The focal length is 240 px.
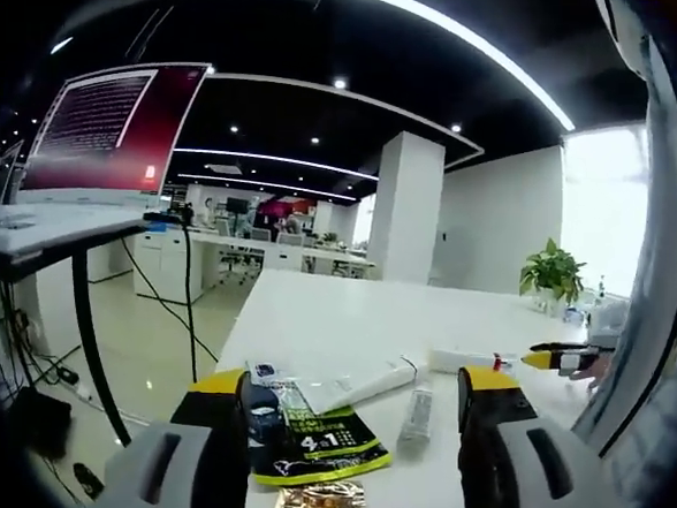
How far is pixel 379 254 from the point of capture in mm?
3061

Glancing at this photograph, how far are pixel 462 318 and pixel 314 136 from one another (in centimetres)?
401.8

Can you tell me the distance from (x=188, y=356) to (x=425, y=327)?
1547 mm

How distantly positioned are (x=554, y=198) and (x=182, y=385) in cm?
355.2

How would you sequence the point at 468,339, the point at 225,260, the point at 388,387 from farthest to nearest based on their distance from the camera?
the point at 225,260, the point at 468,339, the point at 388,387

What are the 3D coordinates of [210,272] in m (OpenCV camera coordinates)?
(-1.807, 0.248, 3.072)

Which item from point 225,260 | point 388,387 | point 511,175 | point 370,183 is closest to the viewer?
point 388,387

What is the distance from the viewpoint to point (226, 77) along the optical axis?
2.187 metres

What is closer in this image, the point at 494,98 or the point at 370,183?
the point at 494,98

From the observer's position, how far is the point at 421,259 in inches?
119.39

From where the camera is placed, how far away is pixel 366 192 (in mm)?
4789

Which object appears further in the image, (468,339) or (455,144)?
(455,144)

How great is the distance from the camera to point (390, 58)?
1781 millimetres

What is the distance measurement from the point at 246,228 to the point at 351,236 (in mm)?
2044

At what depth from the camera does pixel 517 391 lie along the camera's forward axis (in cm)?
6.4

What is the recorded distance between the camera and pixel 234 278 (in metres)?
3.683

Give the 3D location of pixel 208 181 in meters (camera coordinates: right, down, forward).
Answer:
(-3.011, -1.683, 4.885)

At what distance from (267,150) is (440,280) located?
3991 millimetres

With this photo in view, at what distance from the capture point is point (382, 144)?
11.972 ft

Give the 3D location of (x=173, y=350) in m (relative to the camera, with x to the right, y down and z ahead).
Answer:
(-1.114, 0.631, 1.254)

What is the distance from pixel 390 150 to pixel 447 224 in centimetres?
149.4

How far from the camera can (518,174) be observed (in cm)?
235.2

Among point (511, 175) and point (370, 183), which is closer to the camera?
point (511, 175)
